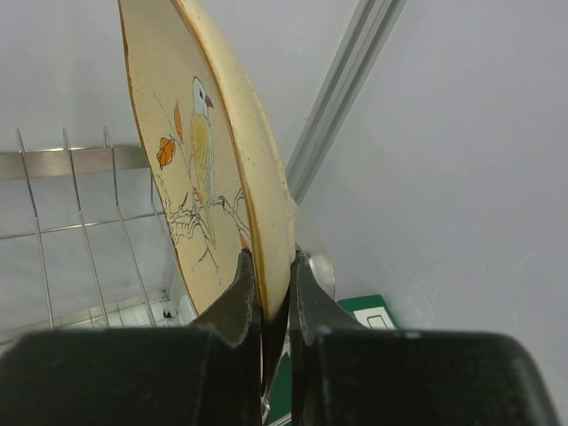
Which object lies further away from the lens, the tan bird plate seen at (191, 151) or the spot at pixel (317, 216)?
the spot at pixel (317, 216)
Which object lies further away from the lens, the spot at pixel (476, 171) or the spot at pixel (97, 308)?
the spot at pixel (97, 308)
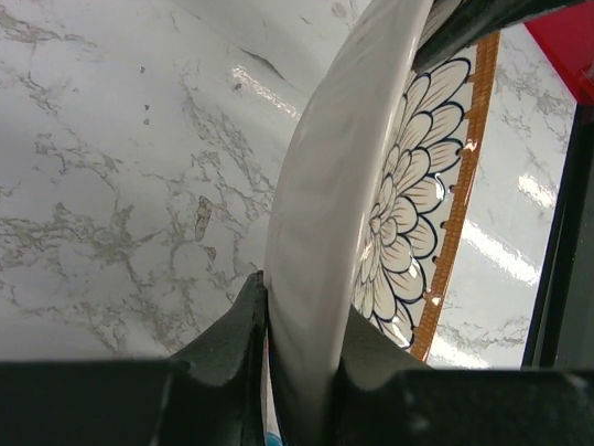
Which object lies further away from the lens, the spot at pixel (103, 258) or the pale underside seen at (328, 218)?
the spot at pixel (103, 258)
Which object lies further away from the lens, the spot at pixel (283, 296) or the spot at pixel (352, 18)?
the spot at pixel (352, 18)
